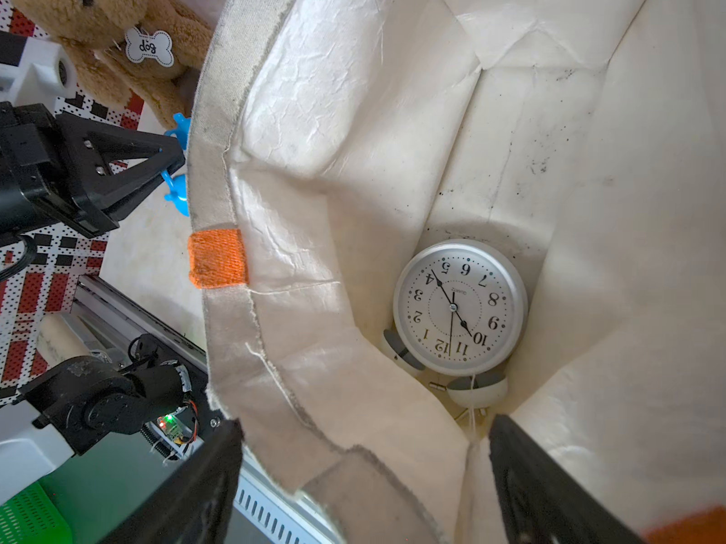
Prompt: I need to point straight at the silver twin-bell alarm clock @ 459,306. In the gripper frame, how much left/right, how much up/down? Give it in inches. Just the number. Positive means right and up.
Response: 3.2, -2.0

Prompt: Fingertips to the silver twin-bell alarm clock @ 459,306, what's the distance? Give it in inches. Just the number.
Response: 7.1

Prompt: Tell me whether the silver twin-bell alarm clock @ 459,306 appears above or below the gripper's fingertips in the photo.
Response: above

